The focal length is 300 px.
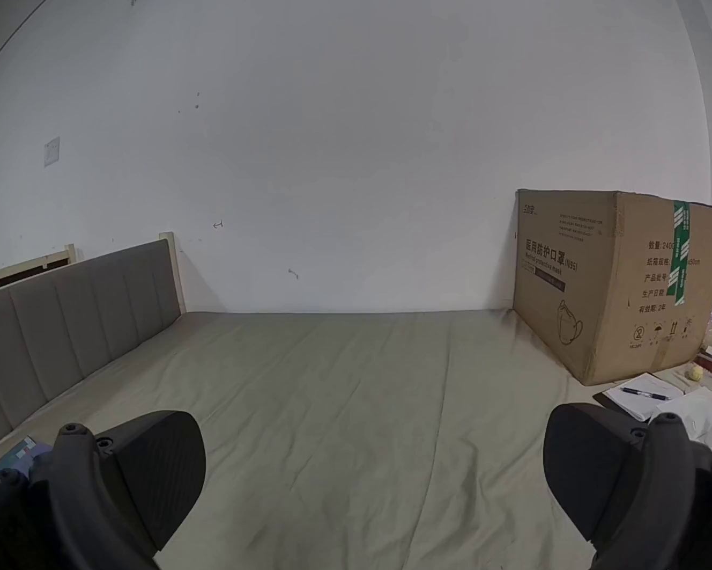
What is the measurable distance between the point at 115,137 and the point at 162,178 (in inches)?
17.79

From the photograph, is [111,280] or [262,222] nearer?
[111,280]

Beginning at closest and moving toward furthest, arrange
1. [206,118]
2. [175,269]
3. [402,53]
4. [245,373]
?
[245,373] < [402,53] < [206,118] < [175,269]

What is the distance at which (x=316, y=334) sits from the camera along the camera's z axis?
1.06m

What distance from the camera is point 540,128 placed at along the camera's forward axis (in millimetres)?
957

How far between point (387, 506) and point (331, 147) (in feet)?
3.69

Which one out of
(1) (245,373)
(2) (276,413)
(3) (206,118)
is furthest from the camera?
(3) (206,118)

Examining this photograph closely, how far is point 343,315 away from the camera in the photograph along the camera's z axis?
1.21 m

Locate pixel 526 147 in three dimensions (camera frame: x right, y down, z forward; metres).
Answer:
(0.671, -0.536, 0.995)

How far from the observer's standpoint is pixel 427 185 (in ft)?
3.59

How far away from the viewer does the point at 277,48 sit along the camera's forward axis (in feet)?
3.23

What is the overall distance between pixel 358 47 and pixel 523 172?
82.4cm

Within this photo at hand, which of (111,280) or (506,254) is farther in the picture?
(506,254)

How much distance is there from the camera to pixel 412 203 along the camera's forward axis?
44.13 inches

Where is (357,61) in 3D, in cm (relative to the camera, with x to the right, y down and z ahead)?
(-0.2, -86.3, 97.8)

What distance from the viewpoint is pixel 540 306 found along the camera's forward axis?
0.93 metres

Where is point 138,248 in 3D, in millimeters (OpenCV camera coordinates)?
(-882, -135, 1032)

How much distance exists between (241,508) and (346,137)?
1.16 m

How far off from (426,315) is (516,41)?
3.956ft

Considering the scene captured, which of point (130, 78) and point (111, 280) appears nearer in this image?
point (111, 280)

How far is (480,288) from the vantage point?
1.19 meters

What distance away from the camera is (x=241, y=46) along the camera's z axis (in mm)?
991

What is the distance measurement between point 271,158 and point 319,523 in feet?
3.87
